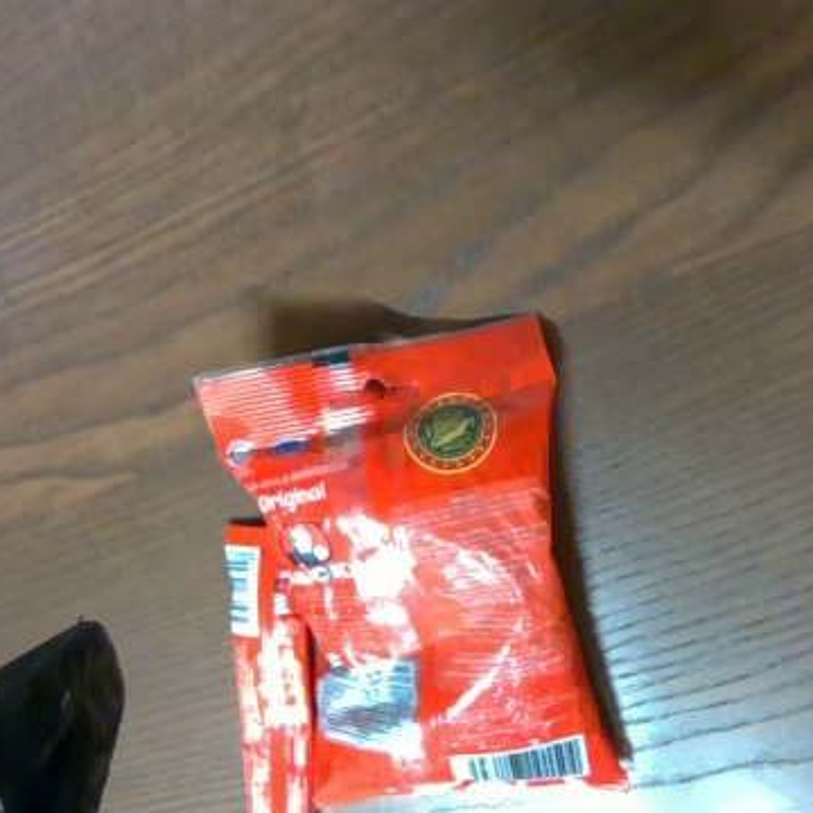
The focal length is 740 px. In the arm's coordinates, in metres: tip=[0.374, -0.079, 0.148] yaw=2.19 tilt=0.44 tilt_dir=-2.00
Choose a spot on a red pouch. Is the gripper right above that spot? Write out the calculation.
Red pouch: at (272, 633)
Going straight down, the gripper lands at: (576, 484)
Gap right in the picture ≈ -0.111 m
Gap up in the picture ≈ -0.059 m
Picture right, in the arm's axes = (cos(yaw), sin(yaw)) = (cos(2.19), sin(2.19)) = (-0.580, 0.814)
Picture up, in the arm's axes = (-sin(yaw), cos(yaw)) = (-0.814, -0.580)
Move = gap right · picture right + gap up · picture up = -0.111 · (-0.580, 0.814) + (-0.059) · (-0.814, -0.580) = (0.112, -0.056) m
Goal = tip + move = (0.374, -0.079) + (0.112, -0.056) = (0.486, -0.135) m
Length of the move = √(0.112² + (-0.056)²) = 0.125 m
Lined up (within 0.02 m)? 0.125 ≥ 0.02, so no
